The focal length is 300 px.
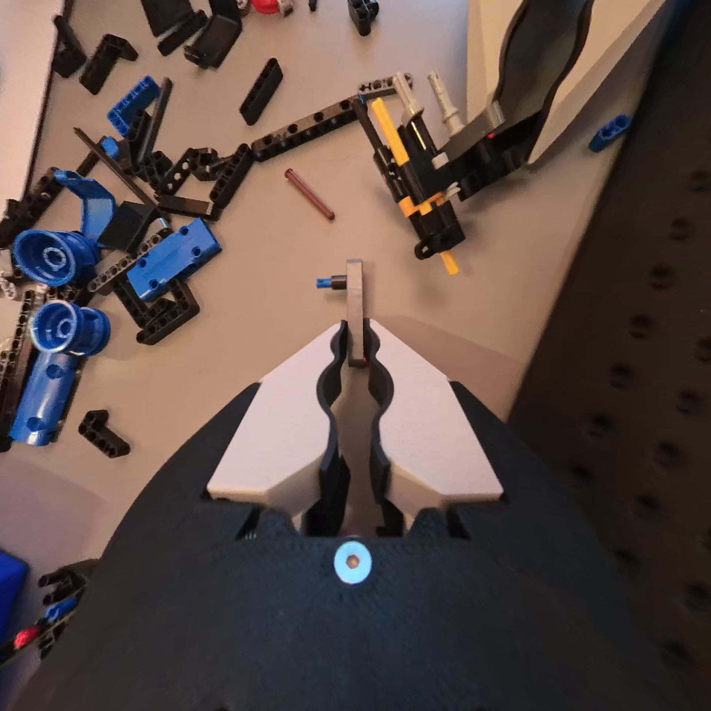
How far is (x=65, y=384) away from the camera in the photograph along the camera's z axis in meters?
0.179

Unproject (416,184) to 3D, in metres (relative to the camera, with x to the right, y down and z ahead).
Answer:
(0.024, -0.067, 0.118)

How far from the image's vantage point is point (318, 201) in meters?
0.166

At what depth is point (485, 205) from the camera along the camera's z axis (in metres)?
0.155

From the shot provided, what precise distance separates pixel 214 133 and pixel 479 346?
20.8 cm

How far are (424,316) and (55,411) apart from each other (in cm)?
22.2

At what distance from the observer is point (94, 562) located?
147mm

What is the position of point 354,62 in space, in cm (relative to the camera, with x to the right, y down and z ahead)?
(-0.1, -17.5, 17.8)

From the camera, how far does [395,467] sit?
2.70 inches

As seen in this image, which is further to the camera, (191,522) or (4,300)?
(4,300)

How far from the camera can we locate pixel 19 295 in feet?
0.651

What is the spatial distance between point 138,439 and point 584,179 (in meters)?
0.278

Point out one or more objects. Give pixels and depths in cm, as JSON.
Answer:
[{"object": "long black beam", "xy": [307, 127], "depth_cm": 16.9}, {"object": "brown axle", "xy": [309, 194], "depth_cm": 16.8}, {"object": "grey beam", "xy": [354, 296], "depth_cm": 14.9}]

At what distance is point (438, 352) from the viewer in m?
0.151

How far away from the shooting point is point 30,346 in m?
0.185

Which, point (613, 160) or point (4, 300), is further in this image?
point (4, 300)

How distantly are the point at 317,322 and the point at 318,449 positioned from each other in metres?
0.100

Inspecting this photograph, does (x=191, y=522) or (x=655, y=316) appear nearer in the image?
(x=191, y=522)
